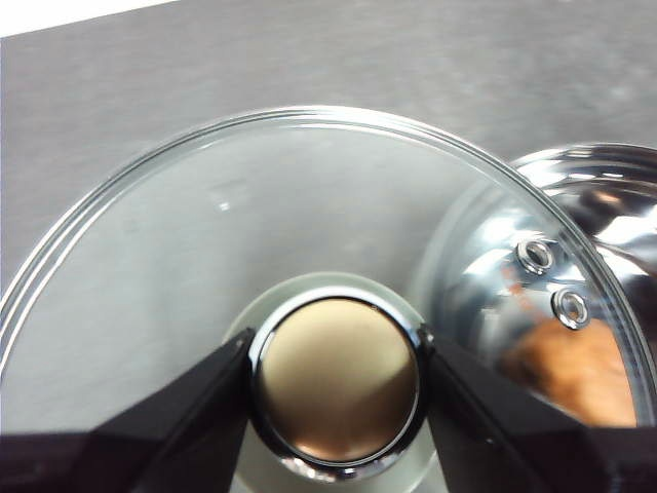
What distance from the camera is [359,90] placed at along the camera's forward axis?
0.500 meters

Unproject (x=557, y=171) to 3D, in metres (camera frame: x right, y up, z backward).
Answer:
(0.152, 0.052, -0.320)

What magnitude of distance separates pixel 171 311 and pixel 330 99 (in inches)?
10.62

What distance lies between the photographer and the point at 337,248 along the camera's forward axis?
16.82 inches

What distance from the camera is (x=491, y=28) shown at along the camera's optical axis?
0.534 metres

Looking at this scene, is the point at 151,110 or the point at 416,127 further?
the point at 151,110

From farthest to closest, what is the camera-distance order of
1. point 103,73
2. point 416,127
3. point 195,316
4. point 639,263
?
point 103,73, point 195,316, point 639,263, point 416,127

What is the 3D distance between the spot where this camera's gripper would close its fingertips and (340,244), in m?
0.296

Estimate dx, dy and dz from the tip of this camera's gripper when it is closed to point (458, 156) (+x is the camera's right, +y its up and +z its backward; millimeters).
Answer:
(47, 62, -48)

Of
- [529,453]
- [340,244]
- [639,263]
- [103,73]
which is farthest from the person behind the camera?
[103,73]

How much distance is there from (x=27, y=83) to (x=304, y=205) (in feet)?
1.149

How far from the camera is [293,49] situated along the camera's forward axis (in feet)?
1.734

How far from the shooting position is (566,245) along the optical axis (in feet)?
0.585

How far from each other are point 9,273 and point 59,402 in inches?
5.11

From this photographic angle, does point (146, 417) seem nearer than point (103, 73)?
Yes

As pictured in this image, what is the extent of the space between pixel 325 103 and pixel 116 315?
29.1 centimetres

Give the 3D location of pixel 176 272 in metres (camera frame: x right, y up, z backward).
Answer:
(-0.141, -0.023, -0.412)

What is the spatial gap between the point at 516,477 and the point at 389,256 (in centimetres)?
34.8

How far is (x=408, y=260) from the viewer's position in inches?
16.30

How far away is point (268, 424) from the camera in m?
0.104

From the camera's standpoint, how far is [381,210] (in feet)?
1.378

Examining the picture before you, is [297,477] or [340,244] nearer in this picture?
[297,477]

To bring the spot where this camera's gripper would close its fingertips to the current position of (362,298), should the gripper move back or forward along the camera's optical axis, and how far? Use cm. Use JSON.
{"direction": "back", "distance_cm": 2.1}

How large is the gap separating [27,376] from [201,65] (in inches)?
13.87

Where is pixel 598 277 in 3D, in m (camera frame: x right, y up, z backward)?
(0.094, -0.011, -0.167)

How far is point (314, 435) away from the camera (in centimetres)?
10.2

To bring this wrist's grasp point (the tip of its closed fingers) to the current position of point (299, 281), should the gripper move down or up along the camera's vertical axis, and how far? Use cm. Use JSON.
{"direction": "up", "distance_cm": 1.8}
